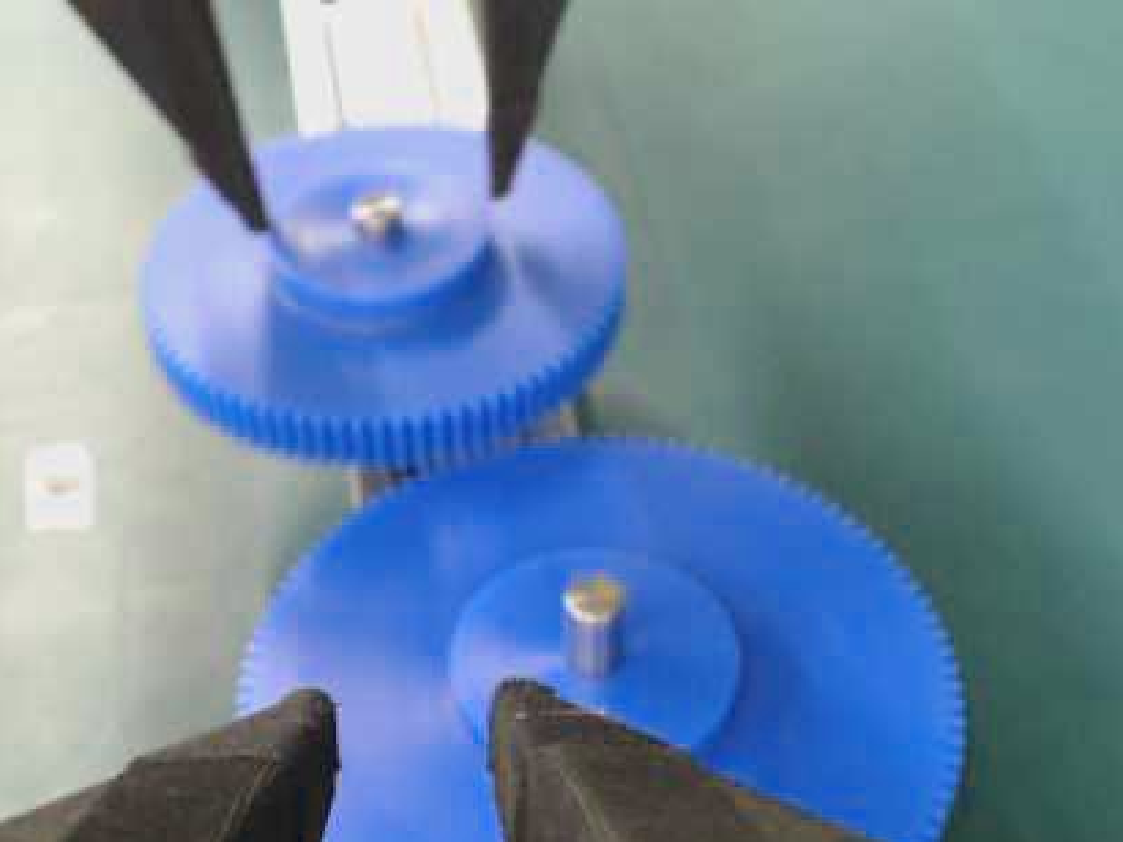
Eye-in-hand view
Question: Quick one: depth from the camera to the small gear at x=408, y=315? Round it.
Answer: 40 centimeters

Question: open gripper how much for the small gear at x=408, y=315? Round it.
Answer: 11 centimeters

